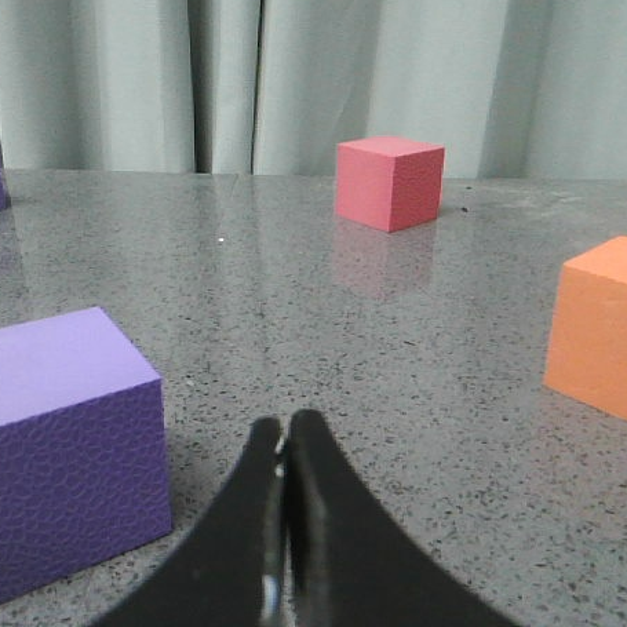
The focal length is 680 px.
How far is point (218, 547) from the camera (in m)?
0.076
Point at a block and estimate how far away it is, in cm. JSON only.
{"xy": [47, 405], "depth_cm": 19.4}
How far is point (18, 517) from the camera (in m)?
0.197
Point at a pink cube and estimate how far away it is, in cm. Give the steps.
Location: (387, 175)
Endpoints: (337, 180), (440, 187)
Size in the image = sqrt((440 - 337)^2 + (187 - 180)^2) = 103 px
True size ≈ 8.2 cm
Distance = focal length * true size / size in the image = 680 * 8.2 / 103 = 54.1 cm
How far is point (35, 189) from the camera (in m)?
0.620
